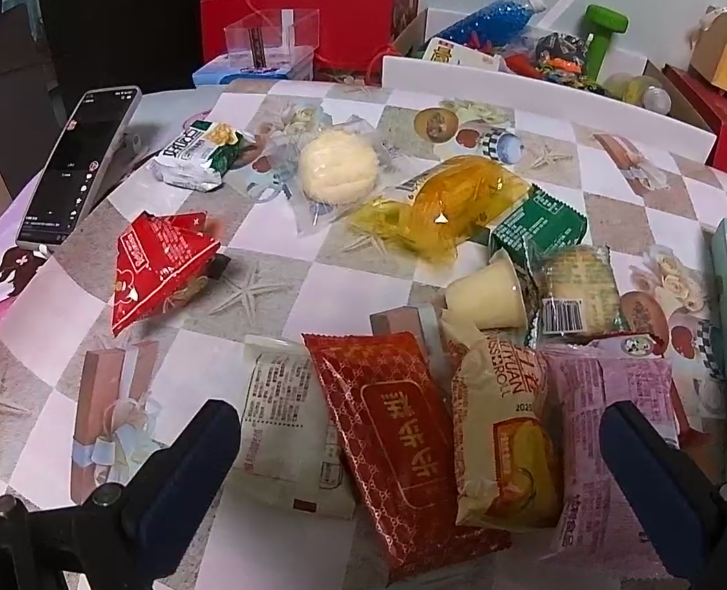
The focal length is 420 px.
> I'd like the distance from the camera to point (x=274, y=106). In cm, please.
38.2 centimetres or so.
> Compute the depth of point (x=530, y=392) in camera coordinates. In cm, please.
About 15.8 centimetres from the camera.
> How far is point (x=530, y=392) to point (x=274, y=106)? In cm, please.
That's roughly 35.4 centimetres.
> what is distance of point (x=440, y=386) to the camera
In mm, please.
The depth is 205 millimetres.
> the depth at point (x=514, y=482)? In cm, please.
I'd estimate 13.6 centimetres.
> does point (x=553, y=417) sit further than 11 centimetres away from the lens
Yes
